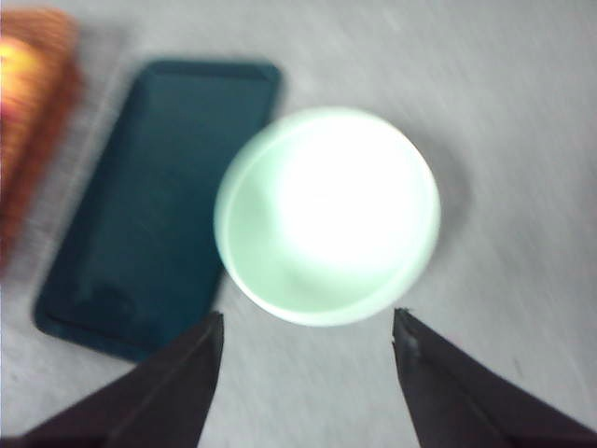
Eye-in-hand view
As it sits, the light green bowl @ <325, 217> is 47 mm tall.
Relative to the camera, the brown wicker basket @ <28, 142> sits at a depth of 383 mm.
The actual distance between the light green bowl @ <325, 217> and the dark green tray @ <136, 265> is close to 159 mm.
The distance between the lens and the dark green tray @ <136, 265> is 342 mm.
